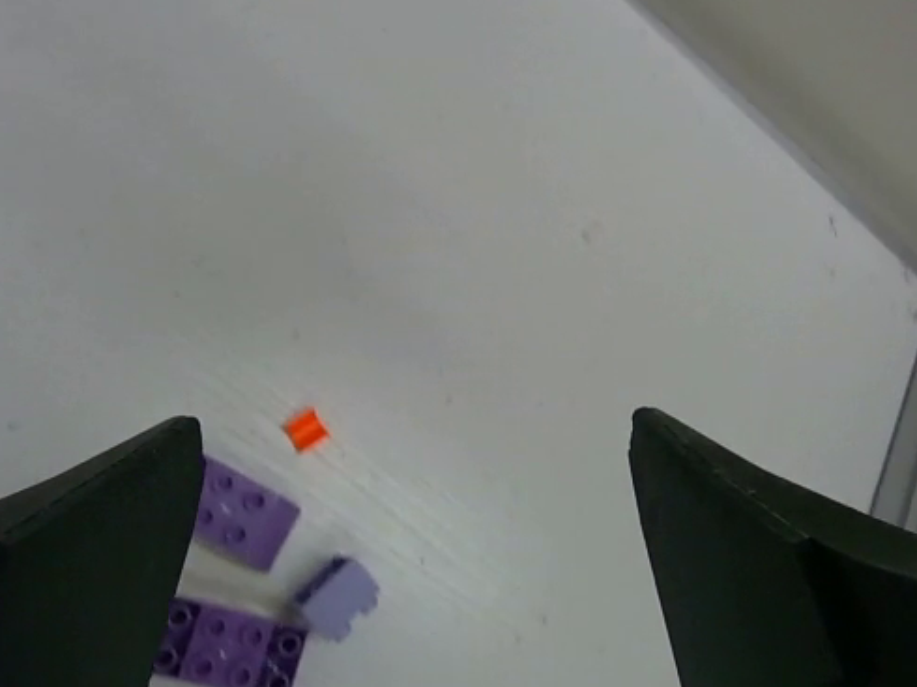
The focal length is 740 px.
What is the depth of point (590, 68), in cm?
49.5
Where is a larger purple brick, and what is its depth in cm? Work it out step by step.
Location: (244, 519)
Opposite edges: (217, 549), (256, 481)
Apparent span = √((256 - 217)² + (549 - 481)²) = 78 px
Physical span ≈ 3.2 cm
Depth = focal length × physical span / apparent span = 740 × 3.2 / 78 = 30.4 cm
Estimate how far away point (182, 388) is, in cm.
34.4
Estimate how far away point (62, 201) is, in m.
0.344
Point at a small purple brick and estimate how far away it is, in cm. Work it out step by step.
Location: (345, 590)
Opposite edges: (310, 626), (366, 570)
Apparent span = √((366 - 310)² + (626 - 570)²) = 79 px
Physical span ≈ 3.2 cm
Depth = focal length × physical span / apparent span = 740 × 3.2 / 79 = 30.0 cm
